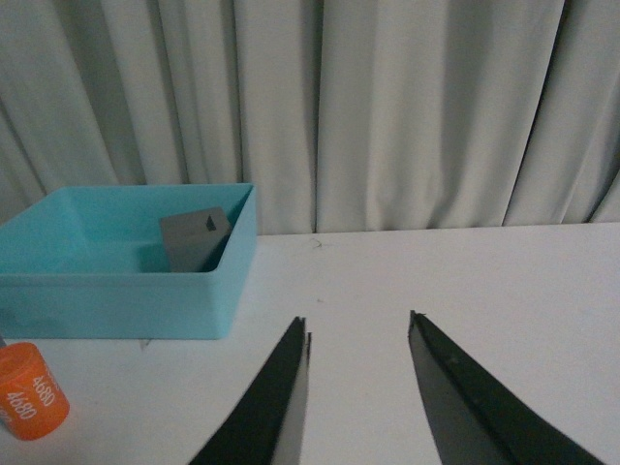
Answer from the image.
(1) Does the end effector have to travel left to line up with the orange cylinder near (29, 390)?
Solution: yes
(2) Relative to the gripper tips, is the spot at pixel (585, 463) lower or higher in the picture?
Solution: lower
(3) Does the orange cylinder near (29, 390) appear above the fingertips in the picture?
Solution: no
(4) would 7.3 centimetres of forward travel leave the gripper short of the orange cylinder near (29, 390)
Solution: yes
